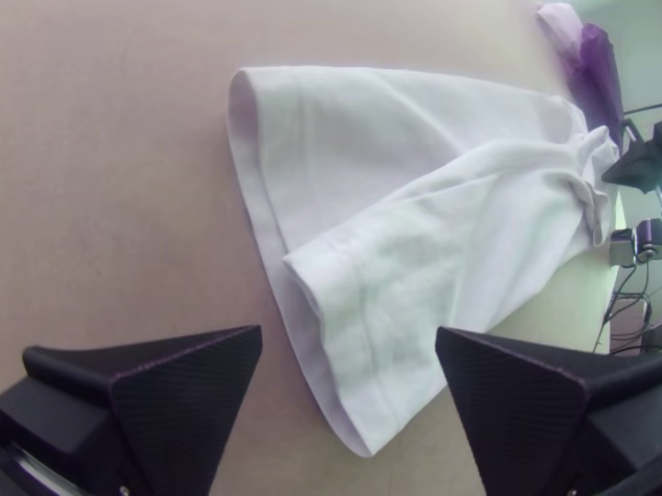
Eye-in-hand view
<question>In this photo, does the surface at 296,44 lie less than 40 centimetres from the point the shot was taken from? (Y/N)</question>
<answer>Y.</answer>
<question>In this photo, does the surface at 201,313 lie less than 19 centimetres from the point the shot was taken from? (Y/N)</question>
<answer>Y.</answer>
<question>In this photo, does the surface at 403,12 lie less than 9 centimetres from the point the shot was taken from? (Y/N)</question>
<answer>N.</answer>
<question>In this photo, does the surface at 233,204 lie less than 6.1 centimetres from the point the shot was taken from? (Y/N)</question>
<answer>N.</answer>
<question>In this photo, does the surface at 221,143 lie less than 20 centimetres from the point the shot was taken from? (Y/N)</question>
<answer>Y.</answer>
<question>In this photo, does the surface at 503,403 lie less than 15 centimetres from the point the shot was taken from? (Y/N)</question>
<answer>Y.</answer>
